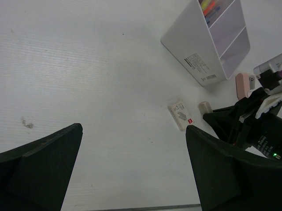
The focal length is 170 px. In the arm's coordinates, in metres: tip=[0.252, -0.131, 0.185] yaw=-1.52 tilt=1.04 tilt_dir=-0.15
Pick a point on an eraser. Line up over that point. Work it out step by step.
Eraser: at (205, 107)
Going straight down, the gripper lands at: (106, 128)
Gap right in the picture ≈ 0.192 m
Gap up in the picture ≈ 0.044 m
Picture right, in the arm's axes = (cos(yaw), sin(yaw)) = (cos(-1.52), sin(-1.52)) = (0.051, -0.999)
Picture up, in the arm's axes = (-sin(yaw), cos(yaw)) = (0.999, 0.051)
Move = gap right × picture right + gap up × picture up = 0.192 × (0.051, -0.999) + 0.044 × (0.999, 0.051) = (0.054, -0.190) m
Goal = tip + move = (0.252, -0.131) + (0.054, -0.190) = (0.306, -0.321) m
Distance to move = √(0.054² + (-0.190)²) = 0.198 m
Lined up already (within 0.02 m)? 0.198 ≥ 0.02, so no
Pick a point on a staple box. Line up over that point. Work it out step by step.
Staple box: at (180, 115)
Going straight down, the gripper lands at: (106, 128)
Gap right in the picture ≈ 0.140 m
Gap up in the picture ≈ 0.027 m
Picture right, in the arm's axes = (cos(yaw), sin(yaw)) = (cos(-1.52), sin(-1.52)) = (0.051, -0.999)
Picture up, in the arm's axes = (-sin(yaw), cos(yaw)) = (0.999, 0.051)
Move = gap right × picture right + gap up × picture up = 0.140 × (0.051, -0.999) + 0.027 × (0.999, 0.051) = (0.034, -0.138) m
Goal = tip + move = (0.252, -0.131) + (0.034, -0.138) = (0.286, -0.269) m
Distance to move = √(0.034² + (-0.138)²) = 0.142 m
Lined up already (within 0.02 m)? 0.142 ≥ 0.02, so no
